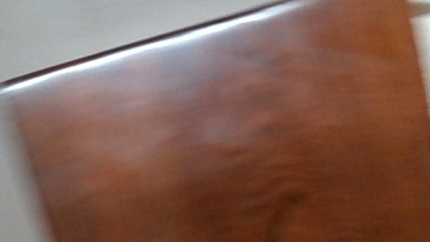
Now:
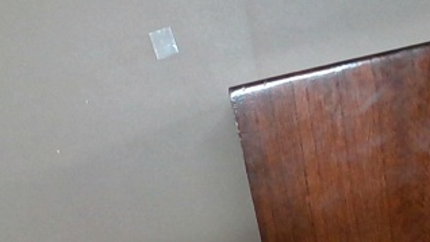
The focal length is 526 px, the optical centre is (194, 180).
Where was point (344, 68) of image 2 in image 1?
[120, 55]
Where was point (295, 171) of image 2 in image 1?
[78, 172]
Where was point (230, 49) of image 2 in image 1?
[65, 28]
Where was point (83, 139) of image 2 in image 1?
out of view
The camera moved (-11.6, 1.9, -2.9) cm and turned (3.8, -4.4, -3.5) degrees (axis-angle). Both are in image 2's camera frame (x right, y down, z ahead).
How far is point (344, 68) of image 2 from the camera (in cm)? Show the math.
Same point in image 1: (120, 55)
Lens distortion: small
Corrected for the turn = (120, 55) rotated by (-3.8, 4.4, 3.5) degrees = (168, 89)
Shift in x = 168 - 344 = -176 px
Pixels from centre = 168 - 194 = -26 px
Depth = (focal length · move right - pixels from centre · move ahead) / shift = (526 · (-11.6) - (-26) · (-2.9)) / (-176) = (-6101.6 - 75.4) / (-176) = -6177 / (-176) = 35.1 cm
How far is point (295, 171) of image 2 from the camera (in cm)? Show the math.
Same point in image 1: (78, 172)
Lens distortion: small
Corrected for the turn = (78, 172) rotated by (-3.8, 4.4, 3.5) degrees = (119, 201)
Shift in x = 119 - 295 = -176 px
Pixels from centre = 119 - 194 = -75 px
Depth = (focal length · move right - pixels from centre · move ahead) / shift = (526 · (-11.6) - (-75) · (-2.9)) / (-176) = (-6101.6 - 217.5) / (-176) = -6319.1 / (-176) = 35.9 cm
